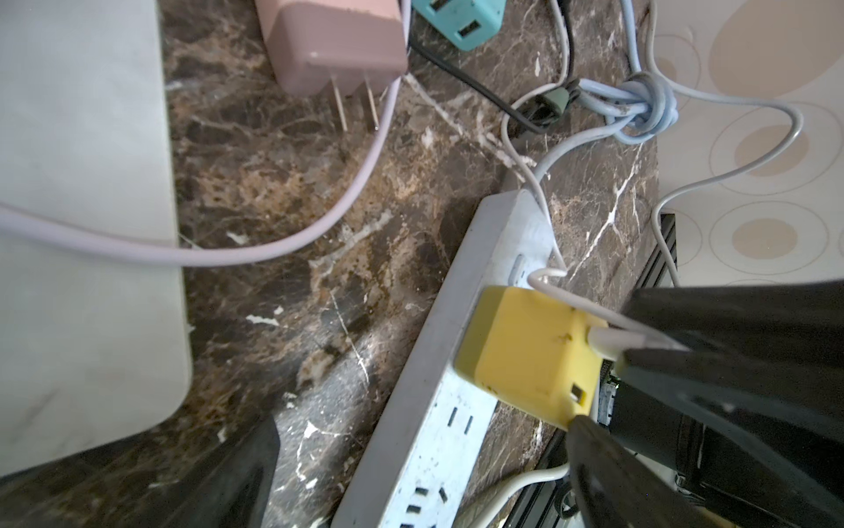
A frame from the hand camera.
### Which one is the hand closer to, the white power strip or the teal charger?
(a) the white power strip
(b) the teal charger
a

